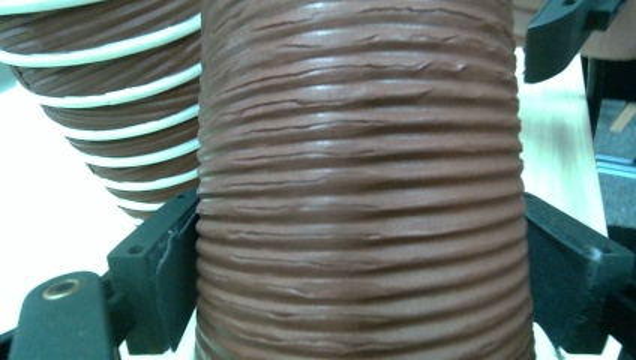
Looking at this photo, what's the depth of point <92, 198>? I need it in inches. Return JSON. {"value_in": 9.6}
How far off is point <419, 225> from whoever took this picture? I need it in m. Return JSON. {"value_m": 0.050}
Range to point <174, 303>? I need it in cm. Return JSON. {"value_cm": 6.8}
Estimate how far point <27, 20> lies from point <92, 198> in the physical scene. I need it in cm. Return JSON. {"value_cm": 18.3}
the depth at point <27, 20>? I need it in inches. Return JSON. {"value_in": 3.7}
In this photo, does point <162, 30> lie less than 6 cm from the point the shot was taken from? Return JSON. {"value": false}
